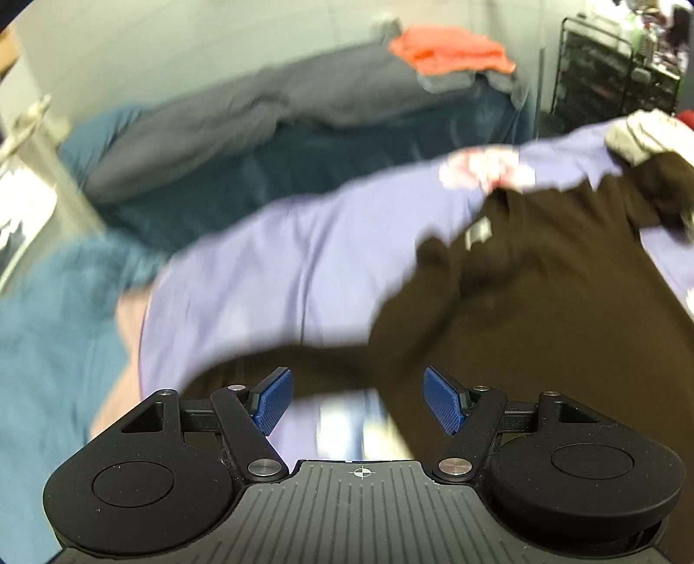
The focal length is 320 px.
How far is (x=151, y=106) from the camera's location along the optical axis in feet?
4.058

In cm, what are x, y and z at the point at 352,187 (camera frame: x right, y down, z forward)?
(-0.8, -15.7, 46.4)

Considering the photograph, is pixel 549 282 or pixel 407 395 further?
pixel 549 282

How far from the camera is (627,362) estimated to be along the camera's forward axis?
0.243 meters

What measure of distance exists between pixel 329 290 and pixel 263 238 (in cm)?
12.6

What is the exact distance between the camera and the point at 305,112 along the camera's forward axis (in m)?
0.716

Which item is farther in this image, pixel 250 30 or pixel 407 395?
pixel 250 30

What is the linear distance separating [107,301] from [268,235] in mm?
257

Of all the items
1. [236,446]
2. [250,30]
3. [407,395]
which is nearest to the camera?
[236,446]

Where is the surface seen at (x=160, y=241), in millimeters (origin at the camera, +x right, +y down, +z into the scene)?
(-696, -184, 992)

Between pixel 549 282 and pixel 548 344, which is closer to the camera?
pixel 548 344

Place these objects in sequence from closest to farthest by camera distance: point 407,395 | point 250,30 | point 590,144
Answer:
point 407,395 < point 590,144 < point 250,30

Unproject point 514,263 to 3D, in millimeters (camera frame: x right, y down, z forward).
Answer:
(177, -34, 338)

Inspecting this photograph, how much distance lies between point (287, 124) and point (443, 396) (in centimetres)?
79.3

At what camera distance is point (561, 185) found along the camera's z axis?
0.420 metres

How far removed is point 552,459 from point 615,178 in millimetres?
564

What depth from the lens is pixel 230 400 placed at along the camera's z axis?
9.3 centimetres

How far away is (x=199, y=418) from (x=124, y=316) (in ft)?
1.243

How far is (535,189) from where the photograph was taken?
1.337 ft

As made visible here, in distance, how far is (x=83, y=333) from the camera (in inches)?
12.78

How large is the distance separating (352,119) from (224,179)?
1.320 ft

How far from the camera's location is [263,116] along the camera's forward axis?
2.440 ft

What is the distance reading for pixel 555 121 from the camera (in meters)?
1.006
